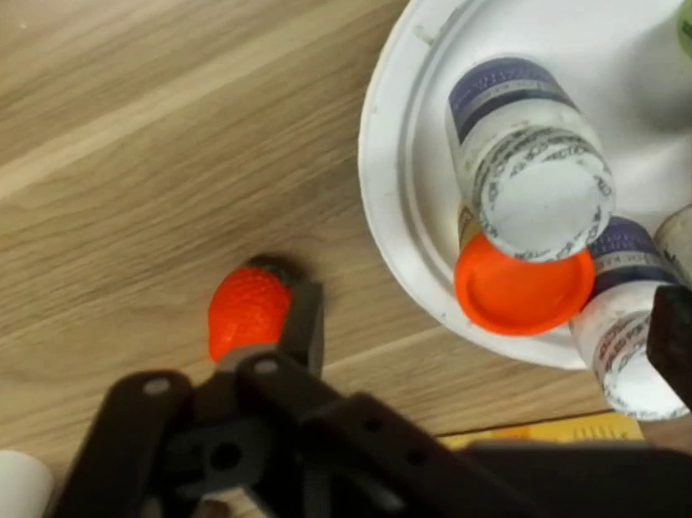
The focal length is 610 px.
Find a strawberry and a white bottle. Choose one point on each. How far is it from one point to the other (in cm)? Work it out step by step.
Strawberry: pixel (250, 302), depth ≈ 26.2 cm
White bottle: pixel (527, 162), depth ≈ 16.9 cm
Gap in the image plane ≈ 10.8 cm
Depth gap = 26.2 - 16.9 = 9.3 cm
Total distance = √(gap in the image plane² + depth gap²) = √(10.8² + 9.3²) = 14.3 cm
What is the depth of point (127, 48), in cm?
24.3
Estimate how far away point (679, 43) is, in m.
0.23
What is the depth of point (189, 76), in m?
0.25
